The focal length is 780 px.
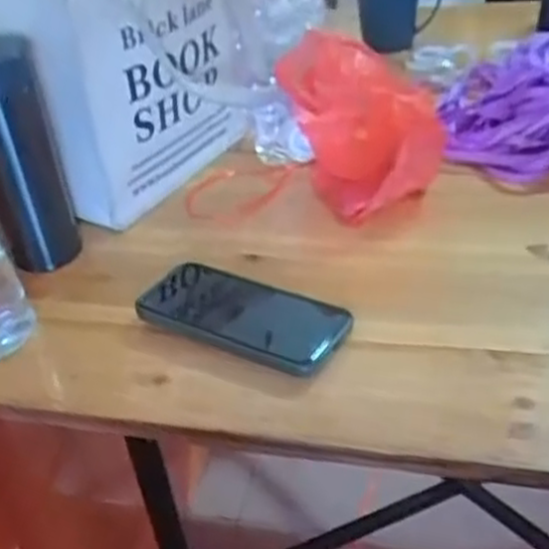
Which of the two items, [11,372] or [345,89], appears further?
[345,89]

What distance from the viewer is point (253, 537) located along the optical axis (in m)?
1.325

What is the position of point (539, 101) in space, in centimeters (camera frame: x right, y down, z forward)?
(25.3, -16.4, 78.5)

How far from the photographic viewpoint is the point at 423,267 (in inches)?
25.80

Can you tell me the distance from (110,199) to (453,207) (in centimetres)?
32.4

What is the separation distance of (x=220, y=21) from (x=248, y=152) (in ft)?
0.450

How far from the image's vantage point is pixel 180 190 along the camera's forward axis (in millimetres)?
841

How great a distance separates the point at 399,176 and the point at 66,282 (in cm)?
31.8

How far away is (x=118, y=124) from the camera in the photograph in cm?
73.5

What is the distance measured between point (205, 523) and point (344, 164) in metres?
0.751

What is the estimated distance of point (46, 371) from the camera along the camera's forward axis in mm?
603

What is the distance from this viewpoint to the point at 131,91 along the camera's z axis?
2.406 feet

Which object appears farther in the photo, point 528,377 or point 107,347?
point 107,347

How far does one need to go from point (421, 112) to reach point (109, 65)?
281mm

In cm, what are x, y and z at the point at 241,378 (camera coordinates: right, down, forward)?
(-2.5, 7.7, 57.1)

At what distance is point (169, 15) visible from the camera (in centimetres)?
73.1

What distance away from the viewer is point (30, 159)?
677mm

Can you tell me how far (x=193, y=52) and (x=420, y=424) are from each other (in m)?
0.442

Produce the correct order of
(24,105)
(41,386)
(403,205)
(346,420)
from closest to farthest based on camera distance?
(346,420) → (41,386) → (24,105) → (403,205)

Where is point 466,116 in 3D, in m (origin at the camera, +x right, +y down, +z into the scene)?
(0.200, -0.163, 0.849)

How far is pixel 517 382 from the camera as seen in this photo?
1.783ft

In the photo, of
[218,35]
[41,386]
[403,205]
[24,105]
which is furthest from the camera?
[218,35]

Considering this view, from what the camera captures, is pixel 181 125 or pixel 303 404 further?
pixel 181 125
